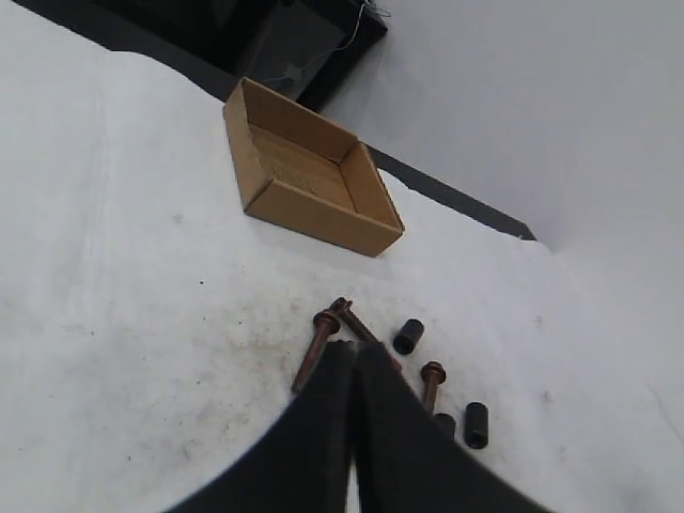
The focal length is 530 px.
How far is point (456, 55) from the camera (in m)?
1.130
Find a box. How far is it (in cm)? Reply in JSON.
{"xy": [321, 210], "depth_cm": 44.2}
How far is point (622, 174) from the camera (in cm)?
80.4
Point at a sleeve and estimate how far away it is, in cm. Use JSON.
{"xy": [408, 335], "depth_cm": 43.3}
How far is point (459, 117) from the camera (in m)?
1.096
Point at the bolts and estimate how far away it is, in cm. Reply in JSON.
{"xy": [312, 346], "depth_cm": 36.3}
